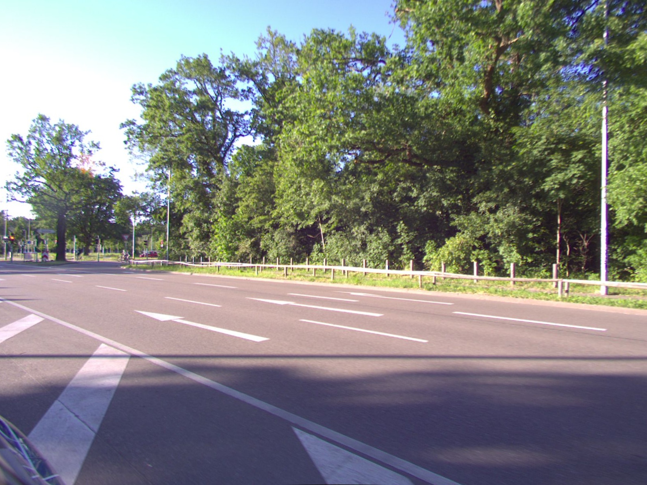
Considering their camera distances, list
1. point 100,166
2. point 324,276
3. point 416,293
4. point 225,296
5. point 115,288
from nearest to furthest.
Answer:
point 225,296, point 416,293, point 115,288, point 324,276, point 100,166

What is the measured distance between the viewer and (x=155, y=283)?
1800cm

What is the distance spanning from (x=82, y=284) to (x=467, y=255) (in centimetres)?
1720

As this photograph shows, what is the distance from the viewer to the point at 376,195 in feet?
81.7

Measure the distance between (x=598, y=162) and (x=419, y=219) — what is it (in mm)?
9975

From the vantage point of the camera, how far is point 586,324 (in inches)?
312

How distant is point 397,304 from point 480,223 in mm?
9229

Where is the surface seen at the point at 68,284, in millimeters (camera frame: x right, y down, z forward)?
(-10826, 1749, 17600)

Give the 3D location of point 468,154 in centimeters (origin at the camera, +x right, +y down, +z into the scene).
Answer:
(865, -509, 2378)

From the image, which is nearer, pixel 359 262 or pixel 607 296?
pixel 607 296

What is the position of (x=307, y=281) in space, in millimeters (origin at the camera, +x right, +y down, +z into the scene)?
(-732, 1766, 18674)

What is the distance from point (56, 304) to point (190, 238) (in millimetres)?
28782

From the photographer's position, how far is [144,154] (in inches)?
1778

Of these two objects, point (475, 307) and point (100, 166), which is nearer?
point (475, 307)

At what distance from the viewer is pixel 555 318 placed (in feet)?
28.8

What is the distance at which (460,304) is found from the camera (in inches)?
440

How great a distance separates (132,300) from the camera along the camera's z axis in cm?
1194

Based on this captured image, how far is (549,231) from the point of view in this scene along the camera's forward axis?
2161cm

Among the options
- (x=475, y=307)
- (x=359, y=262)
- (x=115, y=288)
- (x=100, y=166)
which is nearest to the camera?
(x=475, y=307)

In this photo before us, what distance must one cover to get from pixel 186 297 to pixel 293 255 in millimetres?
18521

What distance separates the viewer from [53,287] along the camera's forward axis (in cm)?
1630

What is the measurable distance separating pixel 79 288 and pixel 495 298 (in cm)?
1505

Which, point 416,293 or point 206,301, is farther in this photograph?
point 416,293
